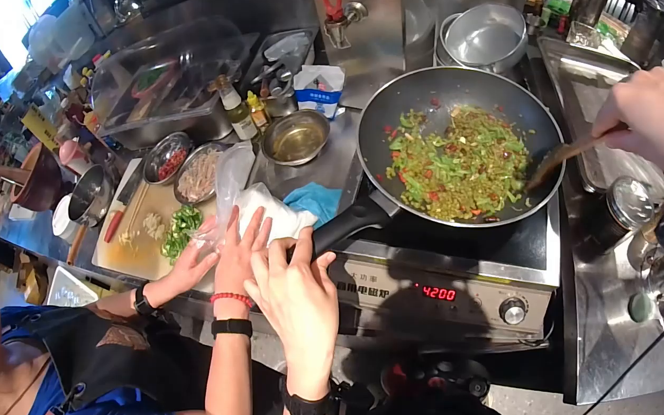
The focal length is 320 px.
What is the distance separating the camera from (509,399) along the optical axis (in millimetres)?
1034

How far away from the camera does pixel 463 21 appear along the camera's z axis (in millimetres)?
688

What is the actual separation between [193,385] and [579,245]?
25.40 inches

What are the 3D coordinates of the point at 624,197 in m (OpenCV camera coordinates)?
(0.410, -0.028, 0.322)

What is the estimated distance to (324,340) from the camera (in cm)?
28.6

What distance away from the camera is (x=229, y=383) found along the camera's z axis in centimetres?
39.0

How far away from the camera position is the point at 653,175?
0.385m

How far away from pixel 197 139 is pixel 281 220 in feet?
1.510

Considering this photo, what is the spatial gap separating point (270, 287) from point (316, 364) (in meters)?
0.086

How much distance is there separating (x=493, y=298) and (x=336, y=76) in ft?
1.810

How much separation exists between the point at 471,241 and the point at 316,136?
0.441m

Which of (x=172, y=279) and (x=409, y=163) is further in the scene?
(x=172, y=279)

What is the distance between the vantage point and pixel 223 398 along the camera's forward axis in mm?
374

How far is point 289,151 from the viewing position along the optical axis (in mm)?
756

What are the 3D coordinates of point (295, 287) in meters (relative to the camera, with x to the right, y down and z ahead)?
(-0.036, 0.073, 0.295)

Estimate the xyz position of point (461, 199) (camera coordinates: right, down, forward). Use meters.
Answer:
(0.184, -0.014, 0.440)

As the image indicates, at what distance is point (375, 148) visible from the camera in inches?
18.70

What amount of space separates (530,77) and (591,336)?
1.970 ft

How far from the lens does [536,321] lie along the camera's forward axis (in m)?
0.398
